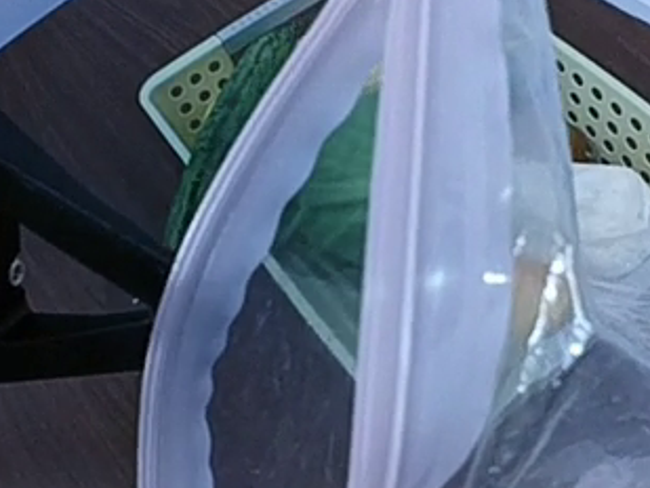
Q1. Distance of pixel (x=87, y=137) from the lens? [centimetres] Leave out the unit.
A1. 54.3

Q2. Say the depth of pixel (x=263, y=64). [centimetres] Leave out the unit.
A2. 41.0

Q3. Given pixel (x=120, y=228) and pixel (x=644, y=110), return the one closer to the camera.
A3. pixel (x=120, y=228)

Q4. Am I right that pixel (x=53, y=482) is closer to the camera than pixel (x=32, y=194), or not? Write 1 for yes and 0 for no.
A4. 0

